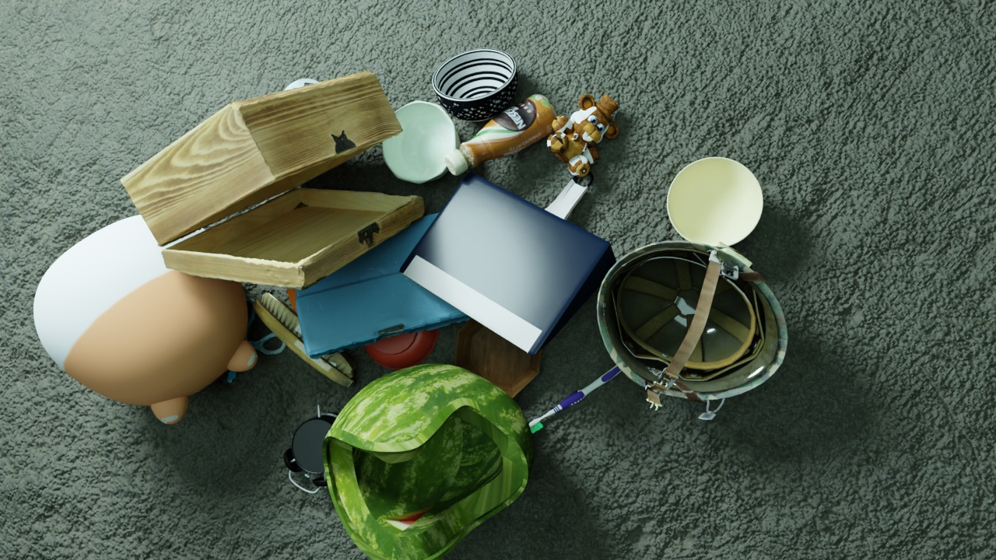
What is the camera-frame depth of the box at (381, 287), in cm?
98.7
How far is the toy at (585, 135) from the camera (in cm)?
99.4
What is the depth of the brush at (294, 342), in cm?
105.9
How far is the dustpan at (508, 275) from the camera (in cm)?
96.7
